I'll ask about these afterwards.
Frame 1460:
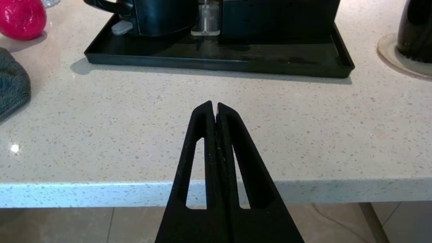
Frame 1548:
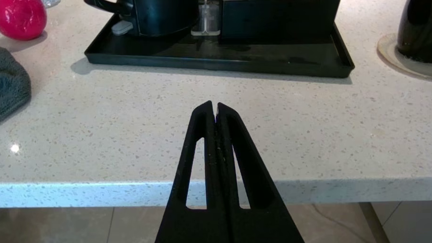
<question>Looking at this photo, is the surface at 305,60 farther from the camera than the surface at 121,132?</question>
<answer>yes</answer>
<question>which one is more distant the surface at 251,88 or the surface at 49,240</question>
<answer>the surface at 49,240</answer>
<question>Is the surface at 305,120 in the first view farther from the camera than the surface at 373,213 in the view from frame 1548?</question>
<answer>no</answer>
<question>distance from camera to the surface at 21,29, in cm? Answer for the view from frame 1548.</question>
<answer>45.2 centimeters</answer>
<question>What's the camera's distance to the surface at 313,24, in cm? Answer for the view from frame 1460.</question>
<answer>47.7 centimeters</answer>
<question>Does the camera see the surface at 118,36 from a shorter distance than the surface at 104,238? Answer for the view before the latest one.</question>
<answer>yes</answer>
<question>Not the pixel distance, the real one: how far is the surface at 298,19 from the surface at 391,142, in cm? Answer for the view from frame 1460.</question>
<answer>22.8 centimeters</answer>
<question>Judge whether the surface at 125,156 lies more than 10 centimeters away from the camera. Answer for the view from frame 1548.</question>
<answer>yes</answer>
